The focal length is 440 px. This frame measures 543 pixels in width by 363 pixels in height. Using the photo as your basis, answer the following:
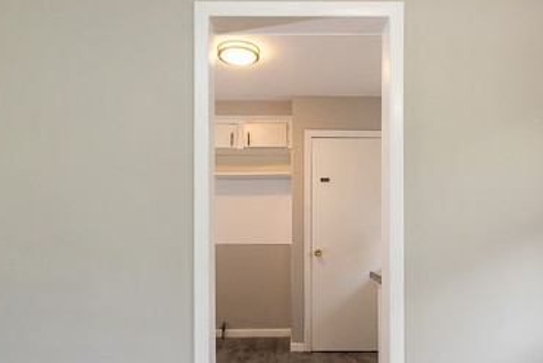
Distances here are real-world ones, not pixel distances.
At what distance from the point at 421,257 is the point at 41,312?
1.65 metres

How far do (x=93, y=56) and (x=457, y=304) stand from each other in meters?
1.89

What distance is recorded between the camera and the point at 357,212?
420 centimetres

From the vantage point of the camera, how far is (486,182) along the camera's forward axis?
6.24 ft

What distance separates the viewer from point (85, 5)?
1.95 meters

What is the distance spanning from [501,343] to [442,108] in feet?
3.42

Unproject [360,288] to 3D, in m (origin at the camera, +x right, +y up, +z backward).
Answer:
(0.85, -1.04, -4.11)

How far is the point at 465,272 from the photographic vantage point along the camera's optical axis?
6.09 feet

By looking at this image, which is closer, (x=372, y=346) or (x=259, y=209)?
(x=372, y=346)

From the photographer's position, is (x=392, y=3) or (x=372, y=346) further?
(x=372, y=346)

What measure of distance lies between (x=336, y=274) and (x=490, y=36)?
265 centimetres

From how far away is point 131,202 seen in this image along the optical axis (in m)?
1.87

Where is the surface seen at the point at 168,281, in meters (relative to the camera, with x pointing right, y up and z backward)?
(-0.45, -0.43, -1.83)

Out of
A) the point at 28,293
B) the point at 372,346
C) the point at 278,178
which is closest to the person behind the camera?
the point at 28,293

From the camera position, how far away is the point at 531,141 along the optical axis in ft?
6.30

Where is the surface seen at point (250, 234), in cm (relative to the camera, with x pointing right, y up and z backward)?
(-24, -59, -474)

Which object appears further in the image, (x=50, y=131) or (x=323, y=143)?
(x=323, y=143)

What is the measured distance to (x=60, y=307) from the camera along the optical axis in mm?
1810

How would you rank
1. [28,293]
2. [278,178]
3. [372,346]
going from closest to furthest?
[28,293], [372,346], [278,178]

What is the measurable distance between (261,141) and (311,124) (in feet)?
1.78

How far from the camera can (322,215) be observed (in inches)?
165

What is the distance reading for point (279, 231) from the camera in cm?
474

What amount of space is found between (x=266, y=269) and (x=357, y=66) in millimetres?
2298
